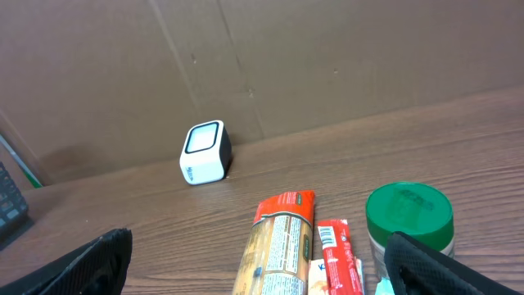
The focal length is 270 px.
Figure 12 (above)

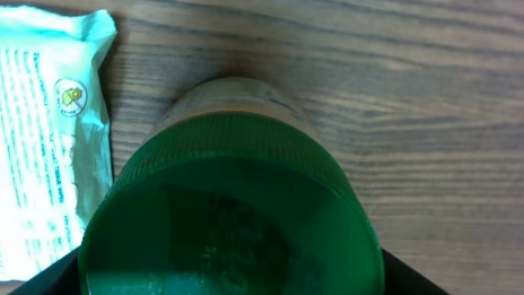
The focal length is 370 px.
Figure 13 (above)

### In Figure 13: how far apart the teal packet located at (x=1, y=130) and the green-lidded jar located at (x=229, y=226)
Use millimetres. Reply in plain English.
Around 104 millimetres, point to point.

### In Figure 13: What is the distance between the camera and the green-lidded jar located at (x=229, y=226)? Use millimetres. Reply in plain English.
I'd say 67 millimetres.

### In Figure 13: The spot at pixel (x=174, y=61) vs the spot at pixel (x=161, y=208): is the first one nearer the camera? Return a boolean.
false

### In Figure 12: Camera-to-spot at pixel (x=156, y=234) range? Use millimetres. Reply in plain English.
Depth: 444 millimetres.

